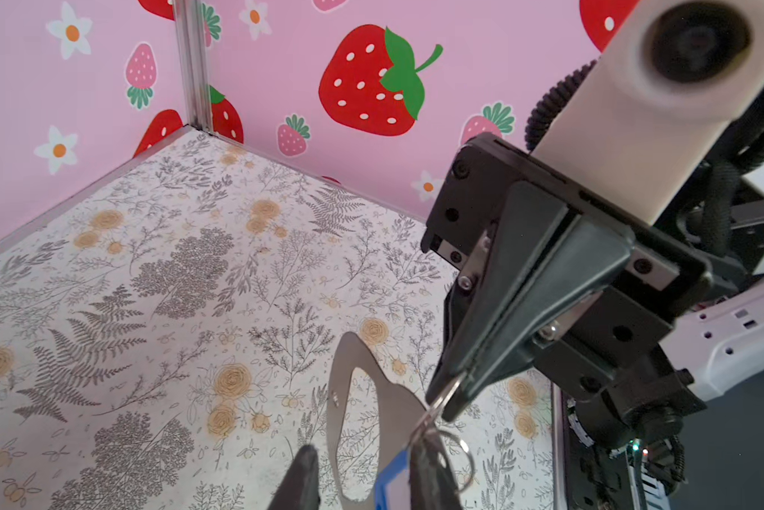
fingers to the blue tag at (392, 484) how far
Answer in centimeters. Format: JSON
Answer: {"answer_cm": 2.0}
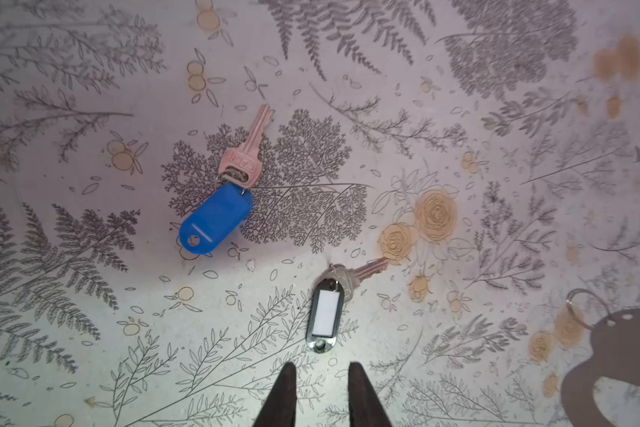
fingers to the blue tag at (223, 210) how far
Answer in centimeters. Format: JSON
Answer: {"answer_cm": 10.2}
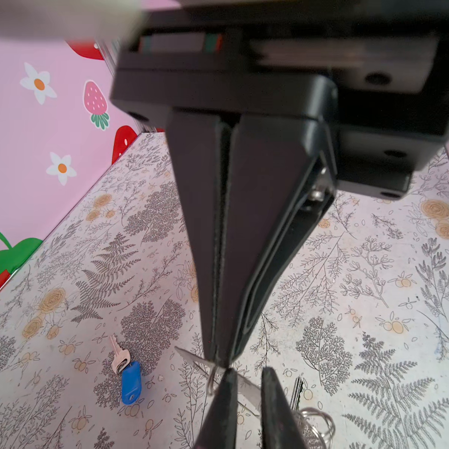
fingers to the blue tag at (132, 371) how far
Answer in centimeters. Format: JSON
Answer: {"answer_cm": 26.2}
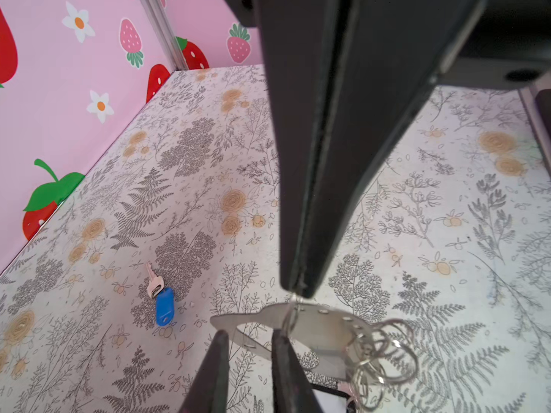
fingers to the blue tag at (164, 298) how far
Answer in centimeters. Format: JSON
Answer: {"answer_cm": 24.8}
